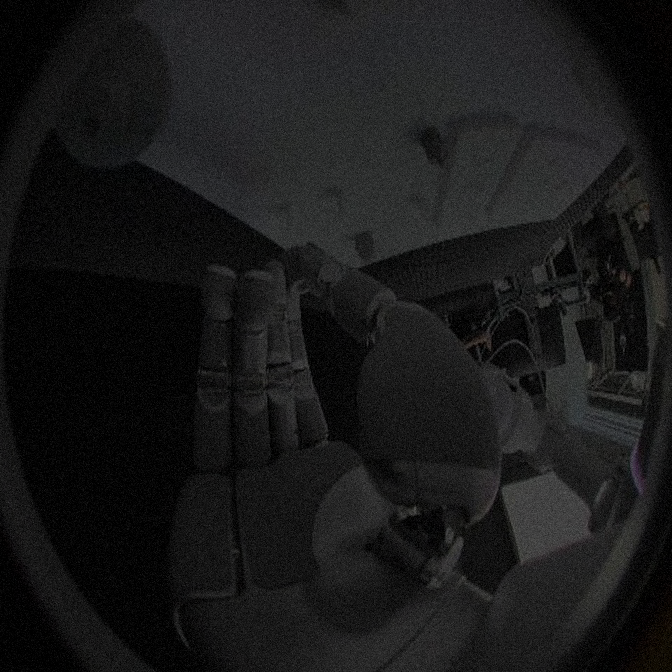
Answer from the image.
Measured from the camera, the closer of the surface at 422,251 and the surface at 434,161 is the surface at 434,161.
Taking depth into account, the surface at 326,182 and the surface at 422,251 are 7.8 inches apart.
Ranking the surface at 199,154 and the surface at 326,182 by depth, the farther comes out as the surface at 326,182.
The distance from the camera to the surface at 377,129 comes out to 3.2 inches.
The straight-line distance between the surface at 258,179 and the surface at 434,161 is 4.4 inches.
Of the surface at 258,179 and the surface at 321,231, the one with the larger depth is the surface at 321,231.
